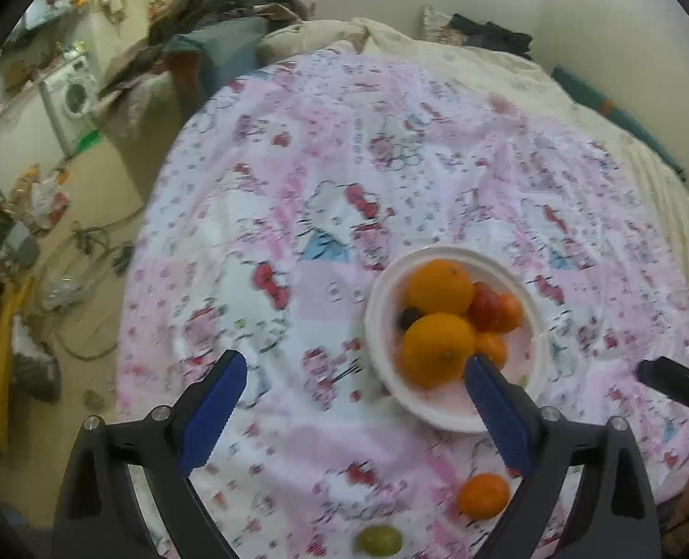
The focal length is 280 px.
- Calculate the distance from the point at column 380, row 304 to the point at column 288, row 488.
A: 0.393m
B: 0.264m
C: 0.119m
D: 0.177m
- D: 0.177m
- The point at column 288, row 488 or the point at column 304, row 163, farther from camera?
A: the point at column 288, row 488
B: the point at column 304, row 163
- B: the point at column 304, row 163
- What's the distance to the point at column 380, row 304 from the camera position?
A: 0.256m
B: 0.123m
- A: 0.256m
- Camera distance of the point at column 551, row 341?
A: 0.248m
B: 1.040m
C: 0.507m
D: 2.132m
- A: 0.248m
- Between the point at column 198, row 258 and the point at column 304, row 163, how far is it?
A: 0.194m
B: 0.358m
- A: 0.194m
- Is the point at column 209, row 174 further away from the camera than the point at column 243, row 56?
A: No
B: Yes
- A: No
